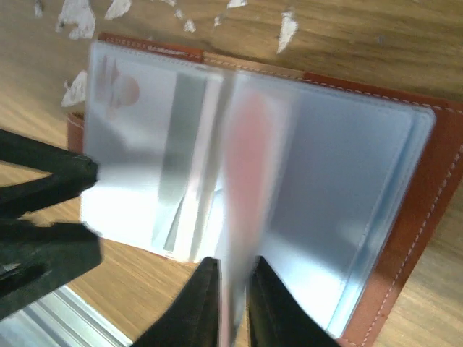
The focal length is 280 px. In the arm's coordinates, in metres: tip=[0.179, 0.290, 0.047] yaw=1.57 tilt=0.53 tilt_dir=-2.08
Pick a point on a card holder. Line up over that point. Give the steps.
Card holder: at (357, 183)
Going straight down, the gripper lands at: (234, 271)
Offset right in the picture ≈ 0.035 m
Offset up in the picture ≈ 0.027 m
Picture right, in the arm's axes = (cos(yaw), sin(yaw)) = (cos(1.57), sin(1.57)) = (0.001, 1.000)
Picture up, in the arm's axes = (-sin(yaw), cos(yaw)) = (-1.000, 0.001)
Move = offset right × picture right + offset up × picture up = 0.035 × (0.001, 1.000) + 0.027 × (-1.000, 0.001) = (-0.027, 0.035) m
Goal = tip + move = (0.179, 0.290) + (-0.027, 0.035) = (0.152, 0.325) m
Length of the move = √((-0.027)² + 0.035²) = 0.044 m
Lined up already (within 0.02 m)? 0.044 ≥ 0.02, so no
